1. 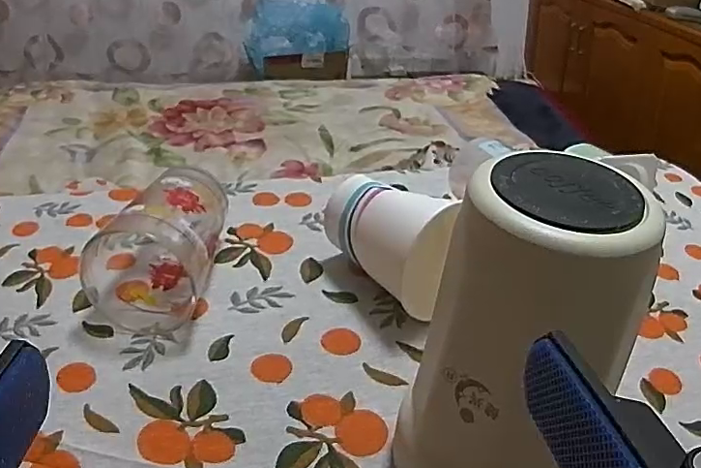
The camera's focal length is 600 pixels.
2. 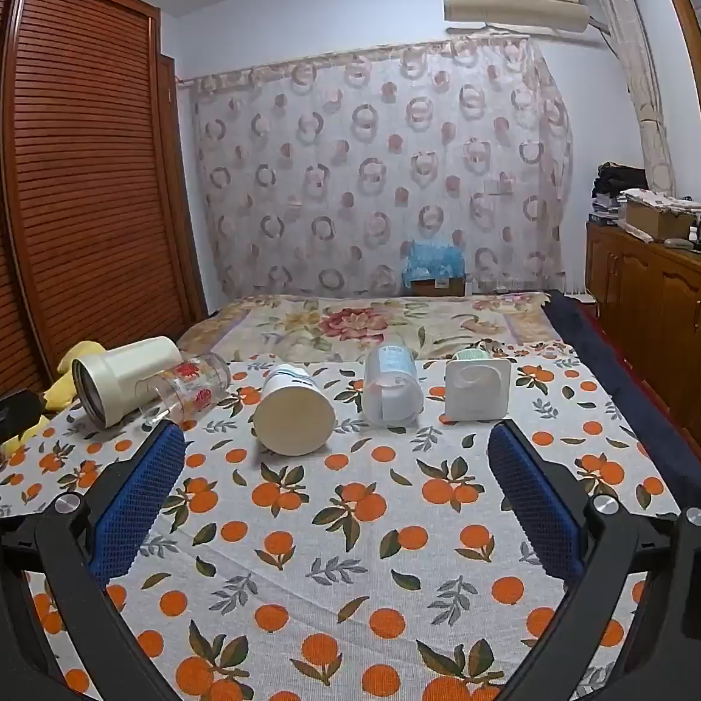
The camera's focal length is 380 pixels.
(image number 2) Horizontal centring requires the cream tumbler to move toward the right.
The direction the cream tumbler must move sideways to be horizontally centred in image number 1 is left.
